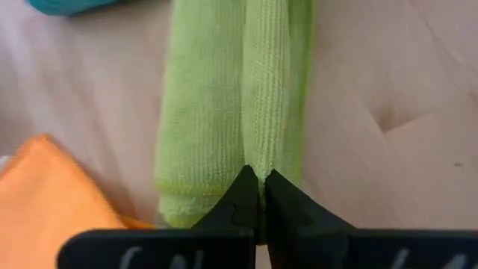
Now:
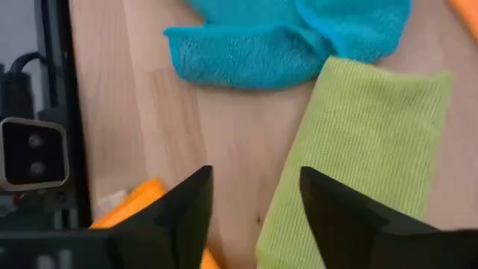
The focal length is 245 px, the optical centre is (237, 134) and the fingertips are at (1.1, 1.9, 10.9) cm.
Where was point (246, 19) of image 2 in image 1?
out of view
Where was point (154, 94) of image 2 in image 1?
[27, 44]
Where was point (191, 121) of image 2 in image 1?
[70, 60]
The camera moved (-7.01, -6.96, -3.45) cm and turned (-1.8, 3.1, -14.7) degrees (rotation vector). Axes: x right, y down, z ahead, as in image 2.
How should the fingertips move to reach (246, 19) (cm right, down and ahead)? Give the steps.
In image 1: out of view, so can't triangulate
Estimated depth ≈ 18.4 cm
Right of the camera = (x − centre x) × depth ÷ focal length = (246 − 237) × 18.4 ÷ 245 = 0.7 cm
Down from the camera = (y − centre y) × depth ÷ focal length = (19 − 134) × 18.4 ÷ 245 = -8.6 cm
From the fingertips = (right, down, depth) − fingertips = (0.7, -8.6, 18.4) − (1.1, 1.9, 10.9) = (-0.4, -10.5, 7.5) cm
Is that point where the fingertips would close? no
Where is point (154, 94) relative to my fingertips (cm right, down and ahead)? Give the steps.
In image 1: (27, 44)
Lens distortion: small
With the camera's turn undone = (27, 44) rotated by (1.8, -3.1, 14.7) degrees = (33, -25)
Parallax in x = 33 − 154 = -121 px
Pixels from centre = 33 − 237 = -204 px
Depth = (focal length × move right − pixels from centre × move ahead) ÷ parallax = (245 × (-7.01) − (-204) × (-3.45)) ÷ (-121) = (-1717.45 − 703.8) ÷ (-121) = -2421.25 ÷ (-121) = 20.0 cm
Right of the camera = (x − centre x) × depth ÷ focal length = (154 − 237) × 20.0 ÷ 245 = -6.8 cm
Down from the camera = (y − centre y) × depth ÷ focal length = (94 − 134) × 20.0 ÷ 245 = -3.3 cm
From the fingertips = (right, down, depth) − fingertips = (-6.8, -3.3, 20.0) − (1.1, 1.9, 10.9) = (-7.9, -5.2, 9.1) cm
Is that point where the fingertips would close? no
